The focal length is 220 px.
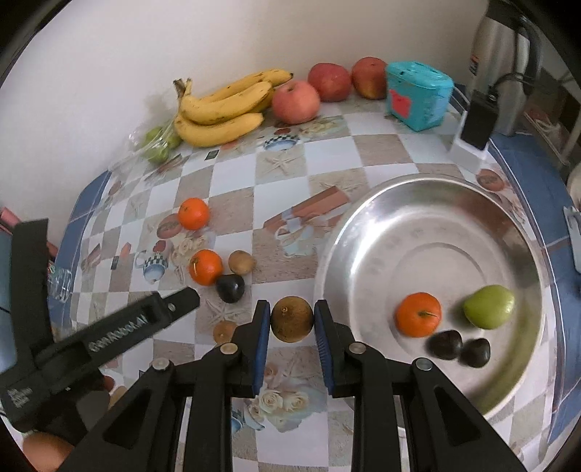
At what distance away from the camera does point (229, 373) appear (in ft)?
0.216

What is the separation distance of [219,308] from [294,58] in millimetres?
424

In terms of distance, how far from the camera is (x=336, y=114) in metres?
0.289

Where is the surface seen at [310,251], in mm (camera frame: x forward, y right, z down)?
(210, 20, 2)

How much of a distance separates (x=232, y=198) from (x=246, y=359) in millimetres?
223

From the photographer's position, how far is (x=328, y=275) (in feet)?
0.553

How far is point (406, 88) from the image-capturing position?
0.642 ft

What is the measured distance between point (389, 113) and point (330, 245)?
0.254 m

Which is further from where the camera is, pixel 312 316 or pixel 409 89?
pixel 409 89

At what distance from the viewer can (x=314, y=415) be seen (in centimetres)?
14.9

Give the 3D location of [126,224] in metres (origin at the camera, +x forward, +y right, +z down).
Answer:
(0.309, -0.280, -0.043)

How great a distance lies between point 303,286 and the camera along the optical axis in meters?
0.199

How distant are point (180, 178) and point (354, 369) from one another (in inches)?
13.68

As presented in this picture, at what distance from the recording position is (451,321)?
151 mm

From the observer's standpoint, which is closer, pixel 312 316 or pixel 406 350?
pixel 312 316

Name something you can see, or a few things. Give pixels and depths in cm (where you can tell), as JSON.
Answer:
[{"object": "brown kiwi", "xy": [292, 324], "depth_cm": 11.0}, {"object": "kettle", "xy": [503, 55]}, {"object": "dark fruit", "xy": [230, 288], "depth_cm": 19.5}, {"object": "black block", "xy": [479, 120]}, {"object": "green fruit", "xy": [489, 307]}, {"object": "teal box", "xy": [418, 96], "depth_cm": 19.2}]

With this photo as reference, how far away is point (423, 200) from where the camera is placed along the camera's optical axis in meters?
0.187

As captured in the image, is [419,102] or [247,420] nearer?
[247,420]
